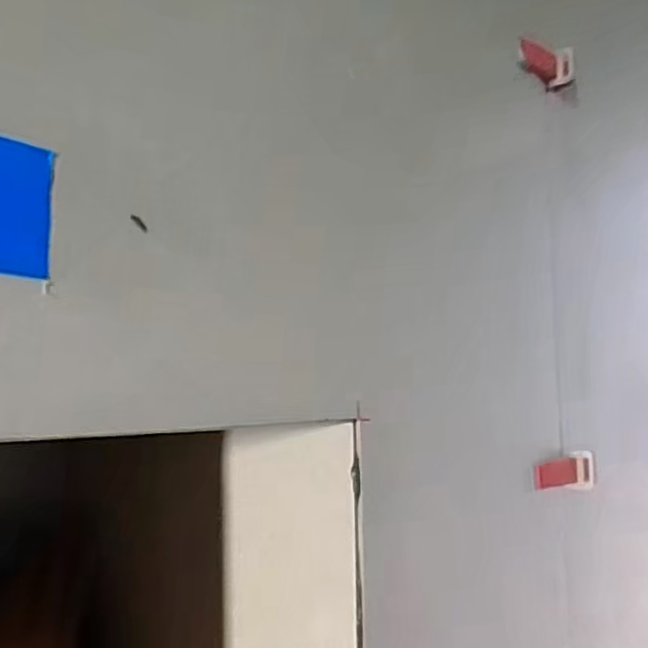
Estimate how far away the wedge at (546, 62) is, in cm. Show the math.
Endpoints: (519, 65), (574, 65)
Actual span: about 4.4 cm
Span in the image = 574 - 519 = 55 px
Focal length: about 640 px
Distance from the camera = focal length * actual span / span in the image = 640 * 4.4 / 55 = 51.2 cm
